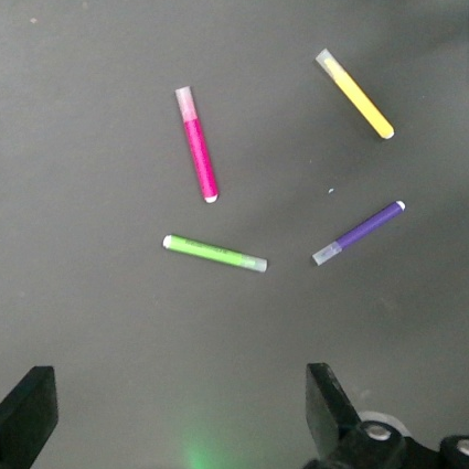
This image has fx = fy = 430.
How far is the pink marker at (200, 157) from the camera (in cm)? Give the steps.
Real size ≈ 13.3 cm
Edges: (183, 88), (212, 201)
Size in the image = √((212 − 183)² + (201 − 88)²) = 117 px
Depth = focal length × real size ÷ size in the image = 430 × 13.3 ÷ 117 = 48.9 cm
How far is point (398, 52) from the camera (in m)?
0.492
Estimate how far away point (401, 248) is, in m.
0.569
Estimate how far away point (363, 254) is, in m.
0.565
